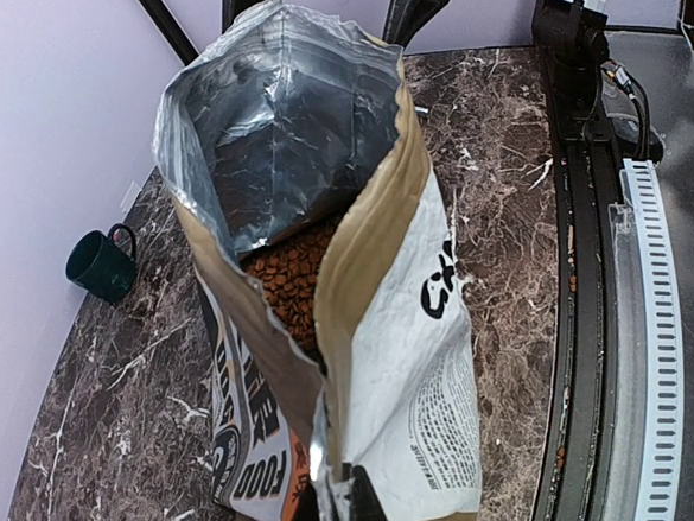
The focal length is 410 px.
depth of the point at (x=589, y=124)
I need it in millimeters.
The camera is 430 millimeters from the point at (x=589, y=124).
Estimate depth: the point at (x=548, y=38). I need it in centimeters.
Estimated at 38.8 centimeters.
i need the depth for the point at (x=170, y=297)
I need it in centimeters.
I'd estimate 53.0 centimeters.
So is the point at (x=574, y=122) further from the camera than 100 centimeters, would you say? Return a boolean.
False
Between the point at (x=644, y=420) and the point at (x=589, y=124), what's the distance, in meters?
It comes to 0.350 meters.
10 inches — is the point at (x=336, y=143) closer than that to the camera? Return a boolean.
True
